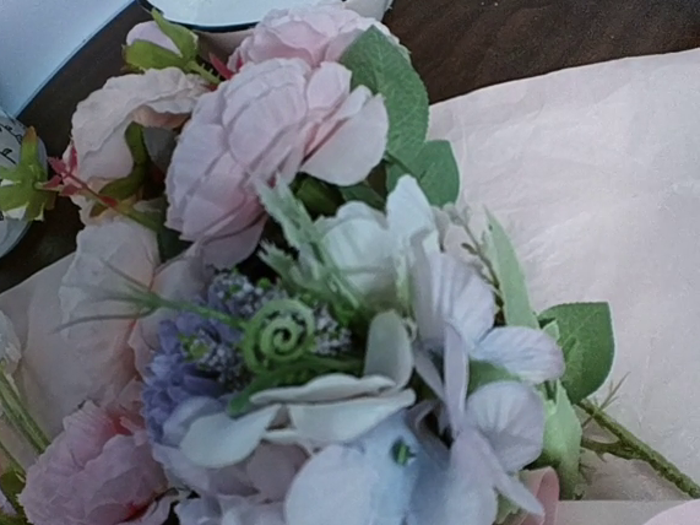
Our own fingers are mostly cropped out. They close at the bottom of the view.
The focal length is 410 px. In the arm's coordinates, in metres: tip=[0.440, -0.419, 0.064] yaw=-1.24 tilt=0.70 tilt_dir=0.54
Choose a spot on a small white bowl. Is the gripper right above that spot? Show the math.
Small white bowl: at (216, 42)
Where the gripper would land: (322, 511)
Offset right in the picture ≈ -0.047 m
Offset up in the picture ≈ 0.170 m
Picture right, in the arm's axes = (cos(yaw), sin(yaw)) = (cos(-1.24), sin(-1.24)) = (0.325, -0.946)
Picture up, in the arm's axes = (-sin(yaw), cos(yaw)) = (0.946, 0.325)
Move = offset right × picture right + offset up × picture up = -0.047 × (0.325, -0.946) + 0.170 × (0.946, 0.325) = (0.146, 0.100) m
Goal = tip + move = (0.440, -0.419) + (0.146, 0.100) = (0.586, -0.319) m
Length of the move = √(0.146² + 0.100²) = 0.177 m
Lined up (within 0.02 m)? 0.177 ≥ 0.02, so no
